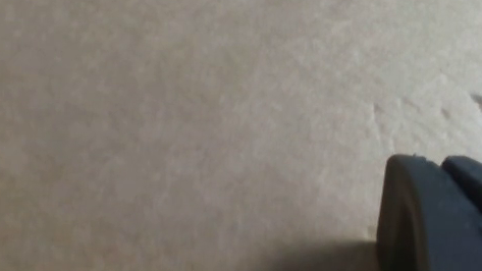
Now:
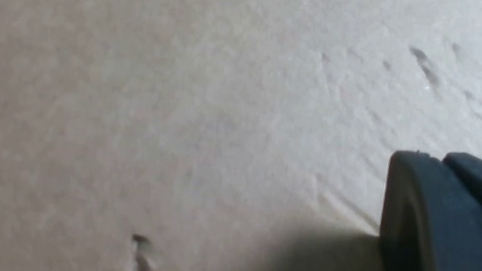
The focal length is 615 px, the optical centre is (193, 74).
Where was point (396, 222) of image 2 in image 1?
on the gripper
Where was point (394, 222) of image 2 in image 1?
on the gripper
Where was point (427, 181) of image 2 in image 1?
on the gripper
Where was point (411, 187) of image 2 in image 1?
on the gripper
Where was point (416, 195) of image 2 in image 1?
on the gripper
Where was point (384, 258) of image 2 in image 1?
on the gripper
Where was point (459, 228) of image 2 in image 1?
on the gripper
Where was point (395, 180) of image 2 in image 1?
on the gripper
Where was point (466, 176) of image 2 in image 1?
on the gripper
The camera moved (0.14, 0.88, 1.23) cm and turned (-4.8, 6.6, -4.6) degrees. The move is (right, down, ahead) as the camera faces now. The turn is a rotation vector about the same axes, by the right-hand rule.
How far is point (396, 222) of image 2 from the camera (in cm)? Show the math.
Match in image 1: it moves with the camera, so can't triangulate
Depth ≈ 10.7 cm
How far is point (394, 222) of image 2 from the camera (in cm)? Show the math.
Match in image 1: it moves with the camera, so can't triangulate
Depth ≈ 10.8 cm
